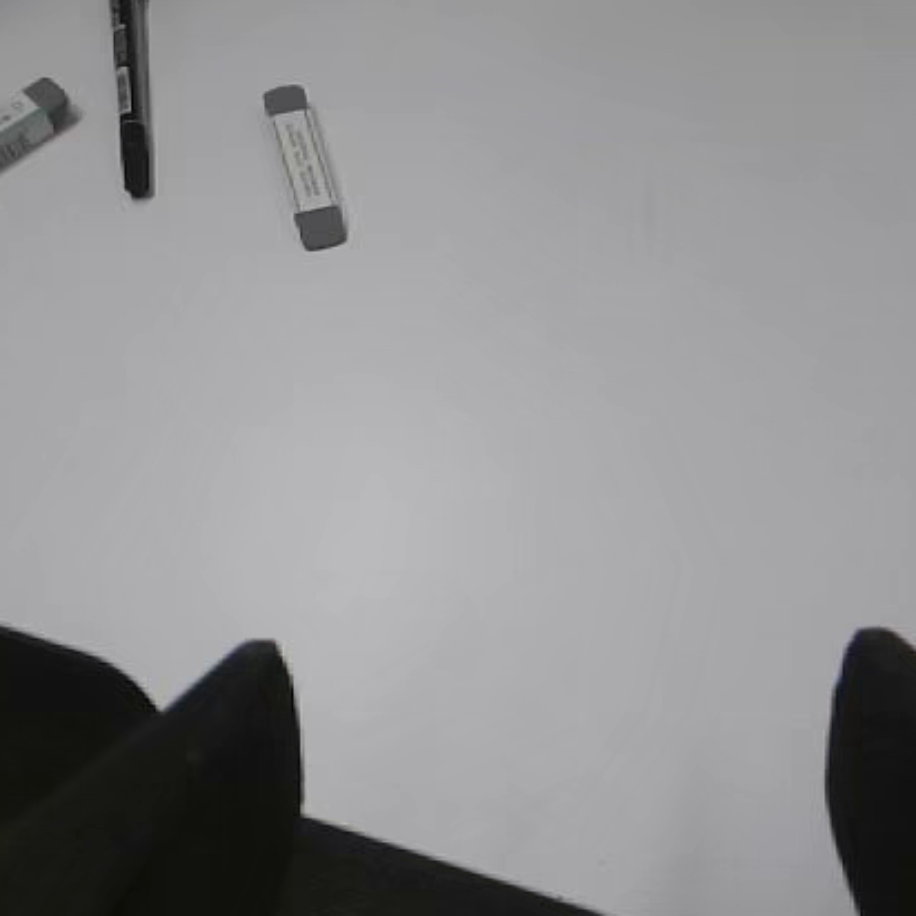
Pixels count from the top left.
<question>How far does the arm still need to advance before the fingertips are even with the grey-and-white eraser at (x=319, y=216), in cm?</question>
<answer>28.4 centimeters</answer>
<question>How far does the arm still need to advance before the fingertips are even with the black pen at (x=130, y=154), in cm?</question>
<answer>30.4 centimeters</answer>
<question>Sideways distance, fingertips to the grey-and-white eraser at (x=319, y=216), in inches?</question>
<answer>3.2 inches to the left</answer>
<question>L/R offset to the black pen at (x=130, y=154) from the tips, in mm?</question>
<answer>149 millimeters to the left</answer>
